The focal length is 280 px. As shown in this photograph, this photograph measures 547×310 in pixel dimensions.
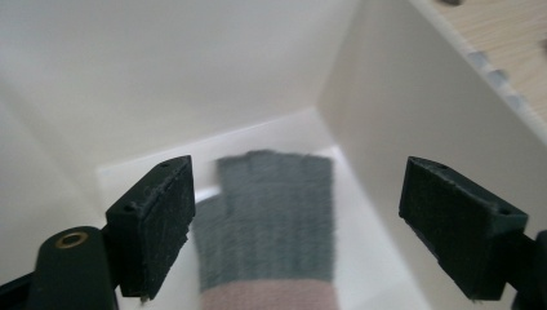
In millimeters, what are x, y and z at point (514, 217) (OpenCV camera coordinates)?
(55, 14, 63)

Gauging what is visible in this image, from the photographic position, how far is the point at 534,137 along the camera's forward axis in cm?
12.8

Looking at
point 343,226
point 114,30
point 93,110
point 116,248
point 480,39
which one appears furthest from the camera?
point 480,39

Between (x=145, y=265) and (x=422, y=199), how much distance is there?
8.1 cm

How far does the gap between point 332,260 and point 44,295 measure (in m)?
0.20

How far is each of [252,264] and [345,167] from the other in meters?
0.12

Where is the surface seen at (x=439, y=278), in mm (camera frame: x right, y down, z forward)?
(120, 89, 202)

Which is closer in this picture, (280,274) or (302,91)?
(280,274)

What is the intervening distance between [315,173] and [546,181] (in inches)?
5.95

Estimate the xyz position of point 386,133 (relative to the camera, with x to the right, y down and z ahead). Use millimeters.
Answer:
(84, -16, 208)

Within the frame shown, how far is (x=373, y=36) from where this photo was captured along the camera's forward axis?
18.9 centimetres

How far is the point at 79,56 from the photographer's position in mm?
154

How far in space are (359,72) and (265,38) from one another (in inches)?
3.02

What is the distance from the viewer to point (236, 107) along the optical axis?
0.24 metres

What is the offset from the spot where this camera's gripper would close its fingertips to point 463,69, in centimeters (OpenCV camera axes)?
(8.9, -5.2, 3.1)

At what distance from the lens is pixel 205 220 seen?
221 mm

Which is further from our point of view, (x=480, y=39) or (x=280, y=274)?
(x=480, y=39)

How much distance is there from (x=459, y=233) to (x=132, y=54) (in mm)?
180

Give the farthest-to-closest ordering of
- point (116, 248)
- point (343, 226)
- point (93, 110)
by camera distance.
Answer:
point (343, 226)
point (93, 110)
point (116, 248)

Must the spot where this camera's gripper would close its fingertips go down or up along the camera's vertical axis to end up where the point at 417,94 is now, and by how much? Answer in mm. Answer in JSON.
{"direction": "up", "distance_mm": 45}

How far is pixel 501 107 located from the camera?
136 millimetres

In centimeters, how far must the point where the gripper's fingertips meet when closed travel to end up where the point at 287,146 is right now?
14.7

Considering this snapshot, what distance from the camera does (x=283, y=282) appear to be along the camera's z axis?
209mm

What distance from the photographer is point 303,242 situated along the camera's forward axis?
22.4 centimetres

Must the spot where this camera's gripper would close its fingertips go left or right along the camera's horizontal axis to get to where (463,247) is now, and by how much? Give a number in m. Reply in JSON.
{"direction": "right", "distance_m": 0.040}

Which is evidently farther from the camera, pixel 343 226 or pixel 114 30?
pixel 343 226

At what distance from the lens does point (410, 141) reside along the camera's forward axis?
19.0cm
